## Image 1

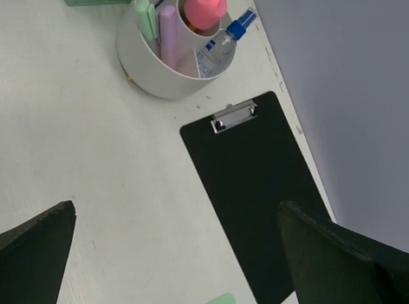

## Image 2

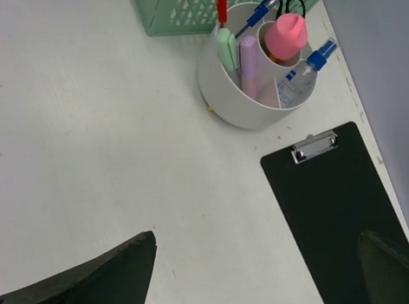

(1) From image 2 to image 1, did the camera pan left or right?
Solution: right
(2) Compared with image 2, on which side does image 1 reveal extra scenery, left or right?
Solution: right
